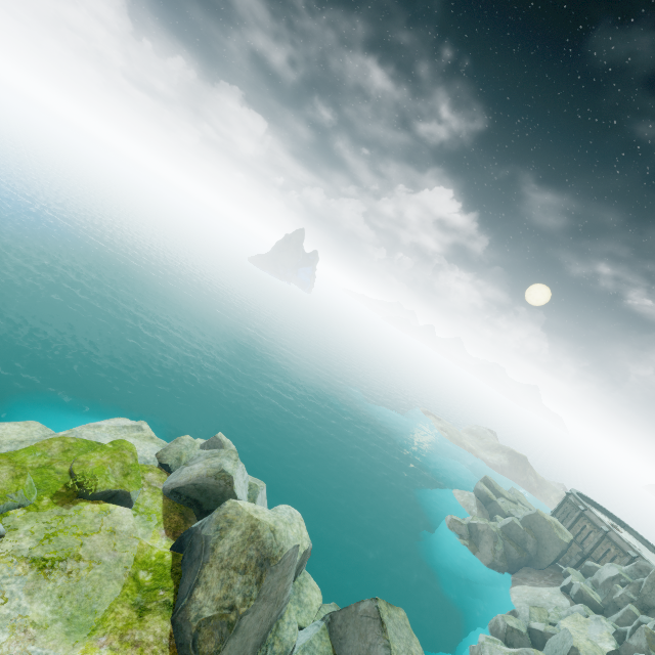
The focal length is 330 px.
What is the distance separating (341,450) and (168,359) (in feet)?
124

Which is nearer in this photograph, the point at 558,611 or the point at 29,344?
the point at 558,611

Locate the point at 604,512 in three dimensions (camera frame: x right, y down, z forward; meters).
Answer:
(43.69, 29.15, 51.69)

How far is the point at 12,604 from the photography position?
9547 mm

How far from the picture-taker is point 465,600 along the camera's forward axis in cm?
3712

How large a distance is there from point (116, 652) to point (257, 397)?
53985mm

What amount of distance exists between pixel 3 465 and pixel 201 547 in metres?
7.94

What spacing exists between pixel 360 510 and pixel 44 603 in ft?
172

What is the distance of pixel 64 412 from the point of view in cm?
2861

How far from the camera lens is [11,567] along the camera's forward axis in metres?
10.2

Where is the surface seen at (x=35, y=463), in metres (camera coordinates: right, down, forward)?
(-11.99, 5.56, 13.44)

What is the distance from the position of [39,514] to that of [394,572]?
43.2 m

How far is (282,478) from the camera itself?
46375 mm

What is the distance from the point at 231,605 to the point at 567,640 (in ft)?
96.4

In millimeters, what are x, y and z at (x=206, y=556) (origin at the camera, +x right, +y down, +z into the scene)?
(-4646, 8763, 12547)

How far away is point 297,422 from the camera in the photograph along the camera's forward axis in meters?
59.2

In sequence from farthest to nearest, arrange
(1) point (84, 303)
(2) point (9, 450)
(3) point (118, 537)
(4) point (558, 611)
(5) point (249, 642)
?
1. (1) point (84, 303)
2. (4) point (558, 611)
3. (2) point (9, 450)
4. (3) point (118, 537)
5. (5) point (249, 642)

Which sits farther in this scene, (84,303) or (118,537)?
(84,303)

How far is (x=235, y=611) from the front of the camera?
11383mm

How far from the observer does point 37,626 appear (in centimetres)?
949

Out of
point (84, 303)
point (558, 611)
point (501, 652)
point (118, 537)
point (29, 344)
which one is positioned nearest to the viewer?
point (118, 537)

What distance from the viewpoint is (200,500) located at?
675 inches

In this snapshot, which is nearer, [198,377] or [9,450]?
[9,450]
